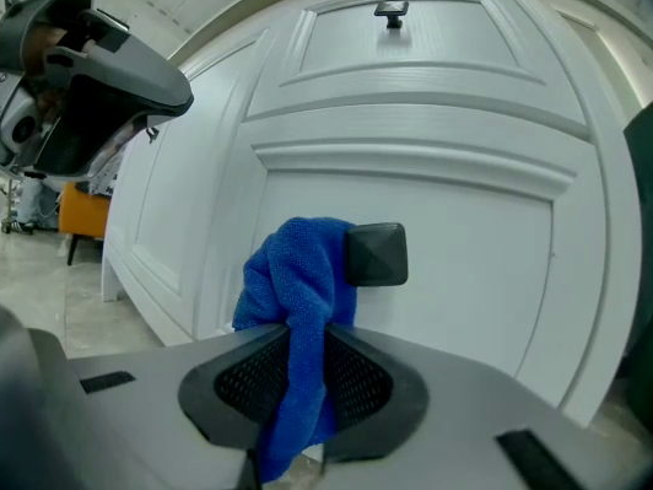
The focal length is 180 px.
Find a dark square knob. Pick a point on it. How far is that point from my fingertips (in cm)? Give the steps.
Where the fingertips would meet: at (297, 319), depth ≈ 10.7 cm
Dark square knob: at (378, 254), depth ≈ 8.3 cm
Ahead = object depth - fingertip depth = 8.3 - 10.7 = -2.4 cm
Right of the fingertips ≈ 4.0 cm
Down from the fingertips ≈ -4.3 cm
Distance = sqrt(ahead^2 + right^2 + down^2) = sqrt((-2.4)^2 + 4.0^2 + (-4.3)^2) = 6.3 cm
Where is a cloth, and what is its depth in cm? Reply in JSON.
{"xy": [300, 278], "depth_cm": 9.8}
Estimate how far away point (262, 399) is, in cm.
6.8
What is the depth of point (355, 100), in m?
0.114
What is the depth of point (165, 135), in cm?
27.8
